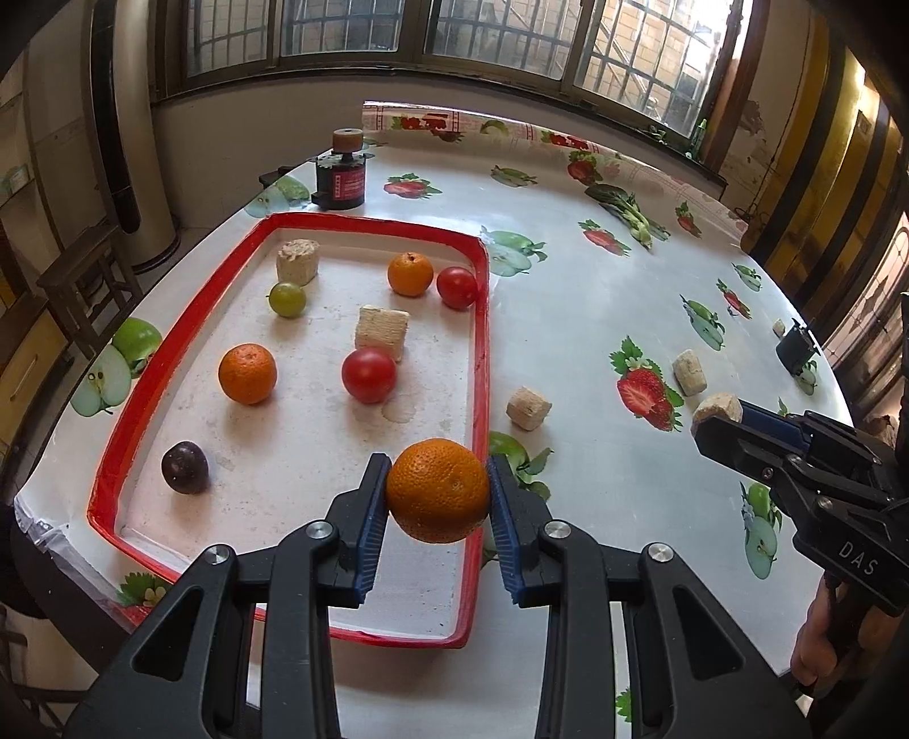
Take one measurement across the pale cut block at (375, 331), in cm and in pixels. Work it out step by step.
True span ≈ 3.0 cm
Opposite edges: (356, 328), (404, 337)
Apparent span = √((404 - 356)² + (337 - 328)²) = 49 px
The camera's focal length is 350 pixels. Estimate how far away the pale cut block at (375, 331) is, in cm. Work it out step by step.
Depth = focal length · true span / apparent span = 350 · 3.0 / 49 = 21.4 cm
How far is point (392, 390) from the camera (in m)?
0.214
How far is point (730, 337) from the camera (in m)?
0.330
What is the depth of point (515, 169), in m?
0.527
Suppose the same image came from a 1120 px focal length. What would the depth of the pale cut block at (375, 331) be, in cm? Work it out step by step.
Depth = focal length · true span / apparent span = 1120 · 3.0 / 49 = 68.6 cm
